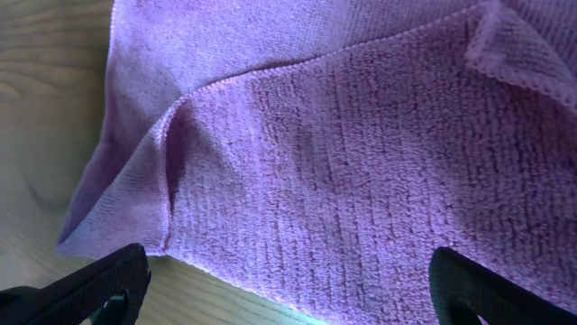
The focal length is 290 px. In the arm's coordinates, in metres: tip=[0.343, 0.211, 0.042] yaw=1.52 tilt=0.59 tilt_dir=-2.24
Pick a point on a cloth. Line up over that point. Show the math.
Cloth: at (371, 153)
Going straight down, the gripper lands at: (330, 230)
Error right in the image ≈ 0.016 m
Error up in the image ≈ 0.036 m
Image right, in the arm's axes = (cos(yaw), sin(yaw)) = (cos(1.52), sin(1.52)) = (0.051, 0.999)
Image up, in the arm's axes = (-sin(yaw), cos(yaw)) = (-0.999, 0.051)
Move = error right × image right + error up × image up = 0.016 × (0.051, 0.999) + 0.036 × (-0.999, 0.051) = (-0.035, 0.018) m
Goal = tip + move = (0.343, 0.211) + (-0.035, 0.018) = (0.308, 0.229) m
Distance to move = √((-0.035)² + 0.018²) = 0.039 m
Lined up to begin with (within 0.02 m)? 0.039 ≥ 0.02, so no
